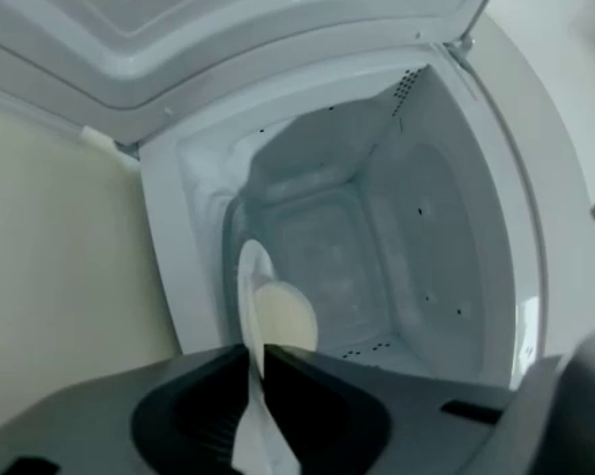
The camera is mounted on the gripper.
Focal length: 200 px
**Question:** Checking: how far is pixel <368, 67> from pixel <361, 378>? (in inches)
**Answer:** 6.1 inches.

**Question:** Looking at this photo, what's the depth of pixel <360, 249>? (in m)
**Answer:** 0.338 meters.

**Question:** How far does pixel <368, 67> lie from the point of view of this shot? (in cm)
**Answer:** 10.0 centimeters.

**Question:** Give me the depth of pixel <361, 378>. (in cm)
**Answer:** 6.5 centimeters.

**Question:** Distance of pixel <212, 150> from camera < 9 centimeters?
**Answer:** No.

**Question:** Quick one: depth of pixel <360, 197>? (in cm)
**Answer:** 33.9 centimeters.

